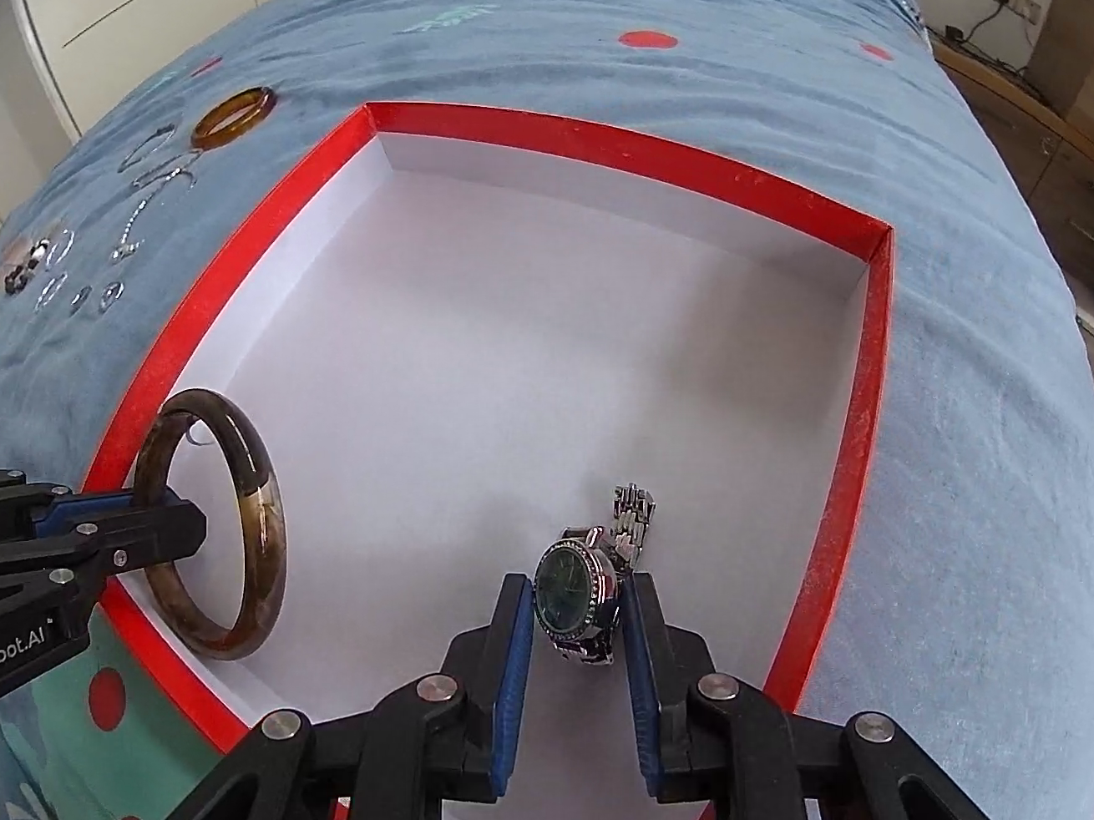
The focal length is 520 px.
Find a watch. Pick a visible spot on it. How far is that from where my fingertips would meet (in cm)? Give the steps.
Where the fingertips would meet: at (585, 599), depth ≈ 12.9 cm
Watch: at (579, 572), depth ≈ 11.4 cm
Forward = object depth − fingertip depth = 11.4 − 12.9 = -1.5 cm
Right of the fingertips ≈ -0.1 cm
Down from the fingertips ≈ -1.1 cm
Total distance = √(forward² + right² + down²) = √((-1.5)² + (-0.1)² + (-1.1)²) = 1.9 cm
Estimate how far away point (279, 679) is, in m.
0.115
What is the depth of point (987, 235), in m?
0.196
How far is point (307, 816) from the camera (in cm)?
5.3
